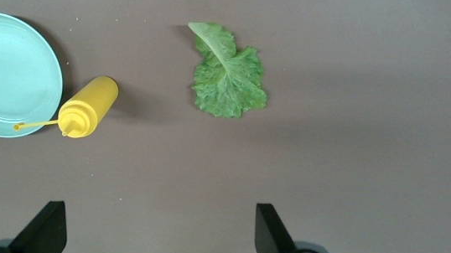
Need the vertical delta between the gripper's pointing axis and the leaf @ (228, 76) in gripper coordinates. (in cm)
Shift 4.5cm up to line up.
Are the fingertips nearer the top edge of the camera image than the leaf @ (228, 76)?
No.
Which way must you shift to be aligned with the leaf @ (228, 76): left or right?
Looks like right.
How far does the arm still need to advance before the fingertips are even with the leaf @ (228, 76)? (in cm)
34.2cm from the fingertips.
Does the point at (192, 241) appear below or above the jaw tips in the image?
In the image, the point at (192, 241) is below the jaw tips.
